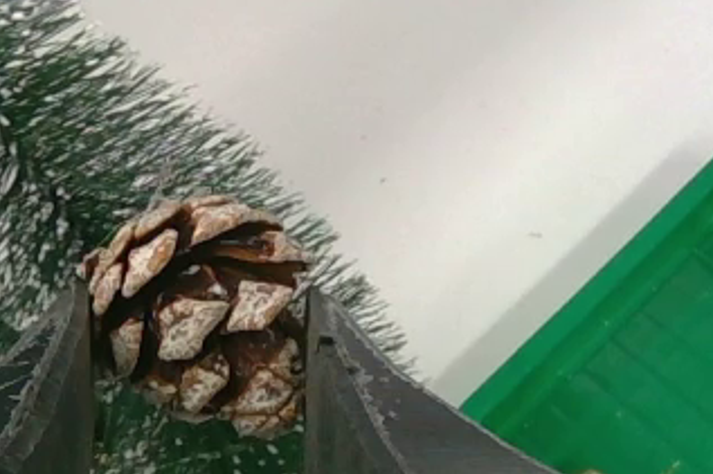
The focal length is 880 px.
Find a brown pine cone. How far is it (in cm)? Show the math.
Pixel: (196, 277)
Endpoints: (189, 418), (196, 198)
Span in pixels = sqrt((196 - 189)**2 + (418 - 198)**2) = 220 px
Actual span ~ 3.4 cm
Distance = focal length * actual span / span in pixels = 880 * 3.4 / 220 = 13.6 cm
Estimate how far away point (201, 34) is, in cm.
63.2
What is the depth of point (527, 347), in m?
0.428
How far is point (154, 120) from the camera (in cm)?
16.8
